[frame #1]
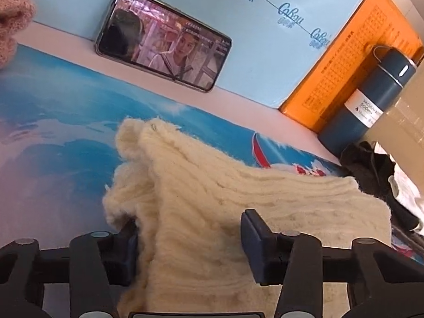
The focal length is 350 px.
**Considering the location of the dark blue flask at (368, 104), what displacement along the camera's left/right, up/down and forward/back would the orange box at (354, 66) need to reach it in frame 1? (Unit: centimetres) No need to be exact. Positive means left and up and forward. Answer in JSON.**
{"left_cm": -1, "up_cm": -7, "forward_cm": -2}

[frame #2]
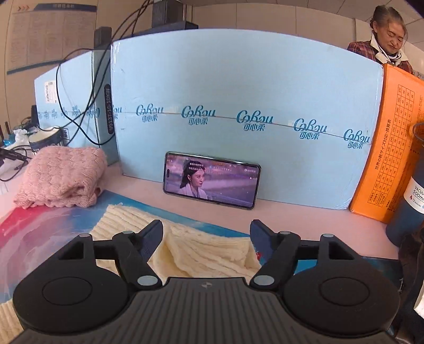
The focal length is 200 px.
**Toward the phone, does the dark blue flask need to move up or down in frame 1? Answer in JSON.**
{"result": "up"}

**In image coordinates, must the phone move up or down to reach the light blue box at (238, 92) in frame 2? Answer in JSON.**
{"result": "up"}

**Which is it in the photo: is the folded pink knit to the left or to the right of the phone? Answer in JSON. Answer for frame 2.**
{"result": "left"}

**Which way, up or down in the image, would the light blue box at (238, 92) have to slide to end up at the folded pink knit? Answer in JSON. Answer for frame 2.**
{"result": "down"}

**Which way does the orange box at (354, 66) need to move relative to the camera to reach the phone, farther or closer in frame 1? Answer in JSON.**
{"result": "closer"}

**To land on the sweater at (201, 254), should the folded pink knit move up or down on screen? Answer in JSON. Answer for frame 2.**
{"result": "down"}

